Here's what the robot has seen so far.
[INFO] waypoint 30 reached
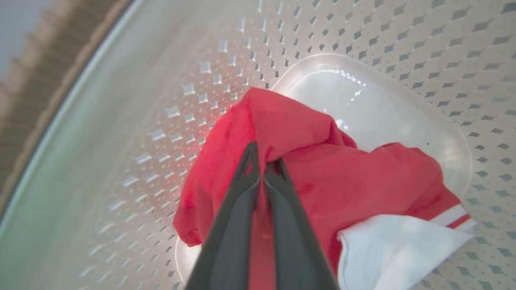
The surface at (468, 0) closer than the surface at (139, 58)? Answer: Yes
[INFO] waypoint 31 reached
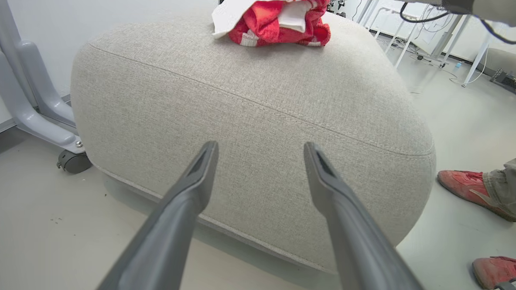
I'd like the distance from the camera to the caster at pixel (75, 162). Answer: Approx. 0.459 m
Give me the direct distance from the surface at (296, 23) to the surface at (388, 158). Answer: Approx. 0.199 m
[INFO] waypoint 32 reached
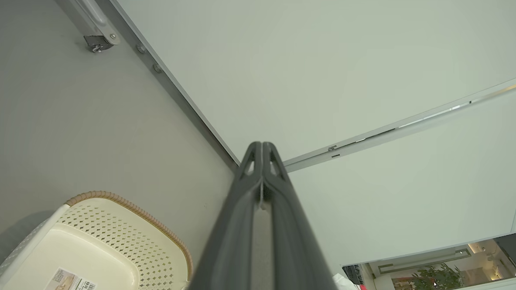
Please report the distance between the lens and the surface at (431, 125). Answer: Approx. 0.797 m
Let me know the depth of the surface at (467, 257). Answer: Approx. 3.857 m
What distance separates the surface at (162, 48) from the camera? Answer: Approx. 0.692 m
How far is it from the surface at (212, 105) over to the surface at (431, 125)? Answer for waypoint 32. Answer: Approx. 0.831 m
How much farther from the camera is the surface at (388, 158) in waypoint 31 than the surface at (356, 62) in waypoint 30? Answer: 0.057 m
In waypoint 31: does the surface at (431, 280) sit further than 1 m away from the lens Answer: No
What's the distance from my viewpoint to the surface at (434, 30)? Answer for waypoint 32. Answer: Approx. 0.602 m
